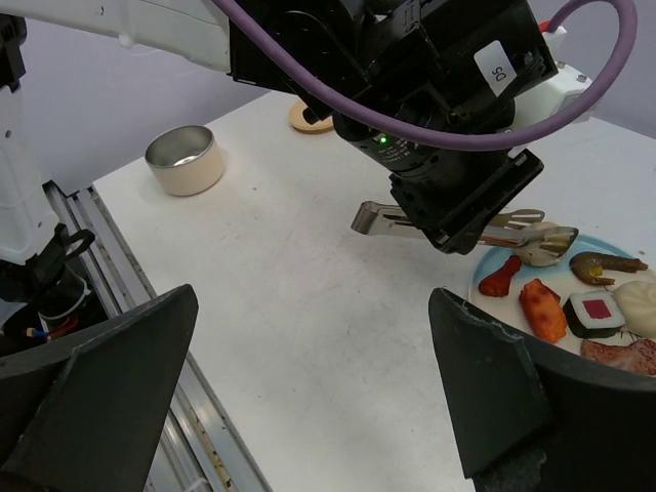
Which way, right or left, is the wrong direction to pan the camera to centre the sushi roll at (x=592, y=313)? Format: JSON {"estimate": "left"}
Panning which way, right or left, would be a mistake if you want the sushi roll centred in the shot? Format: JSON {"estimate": "left"}
